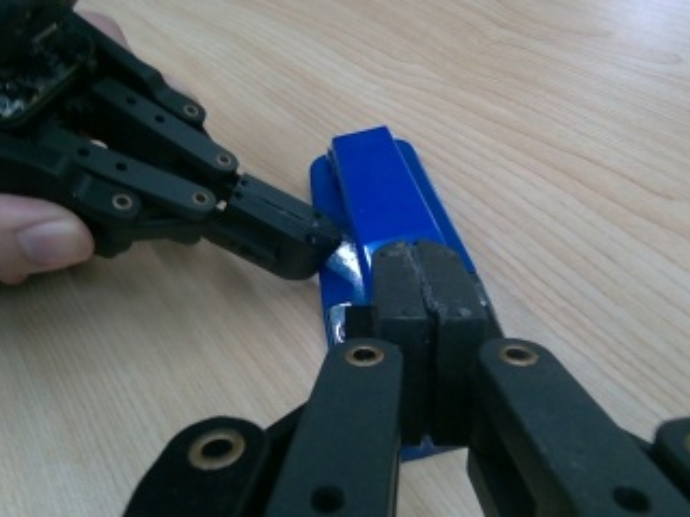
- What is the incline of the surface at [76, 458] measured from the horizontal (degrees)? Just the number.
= 0
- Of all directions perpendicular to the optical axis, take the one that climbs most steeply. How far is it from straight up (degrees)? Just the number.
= 51
